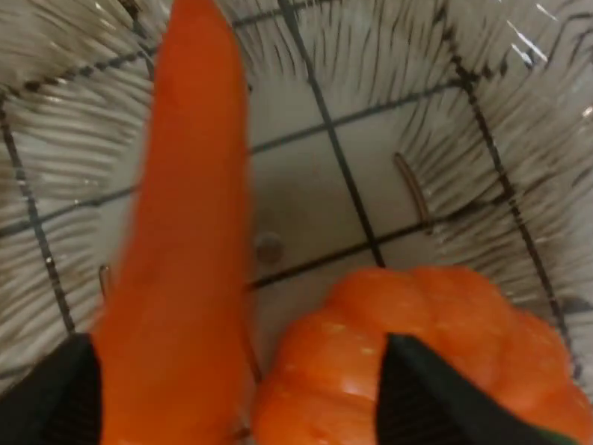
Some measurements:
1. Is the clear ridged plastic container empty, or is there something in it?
It is not empty; there are orange items in it.
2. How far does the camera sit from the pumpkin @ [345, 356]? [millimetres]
159 millimetres
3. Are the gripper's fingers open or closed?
Open, with a gap between them
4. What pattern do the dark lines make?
A grid of squares
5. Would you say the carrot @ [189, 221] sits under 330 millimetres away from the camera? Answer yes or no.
yes
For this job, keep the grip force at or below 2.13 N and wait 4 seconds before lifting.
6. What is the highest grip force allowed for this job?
The highest grip force allowed is 2.13 N.
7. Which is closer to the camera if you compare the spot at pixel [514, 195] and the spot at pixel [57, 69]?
the spot at pixel [57, 69]
